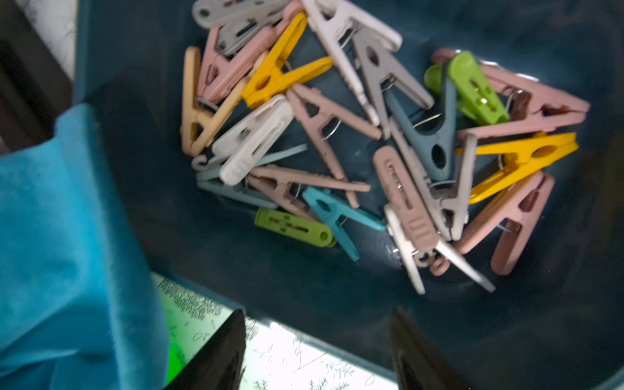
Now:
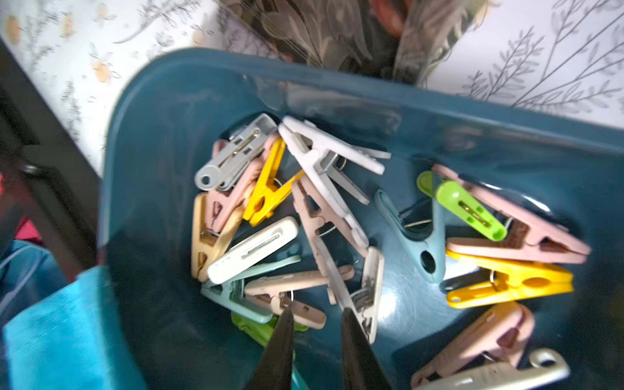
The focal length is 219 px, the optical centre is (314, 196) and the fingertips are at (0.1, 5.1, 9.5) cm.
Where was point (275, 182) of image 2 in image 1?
[284, 66]
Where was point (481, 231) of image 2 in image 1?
[487, 117]
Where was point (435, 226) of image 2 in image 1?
[446, 114]
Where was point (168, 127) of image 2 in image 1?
out of view
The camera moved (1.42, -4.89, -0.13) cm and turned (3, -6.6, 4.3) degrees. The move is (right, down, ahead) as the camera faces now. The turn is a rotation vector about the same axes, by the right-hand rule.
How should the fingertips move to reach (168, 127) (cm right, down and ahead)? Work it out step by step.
In image 1: out of view, so can't triangulate
Depth by eye ~ 11.7 cm
Right of the camera ~ -7.9 cm
Down from the camera ~ -3.5 cm
Offset = (right, down, depth) - fingertips = (-7.9, -3.5, 11.7) - (0.1, 5.1, 9.5) = (-8.0, -8.6, 2.2) cm
Would the fingertips close on that exact spot? no
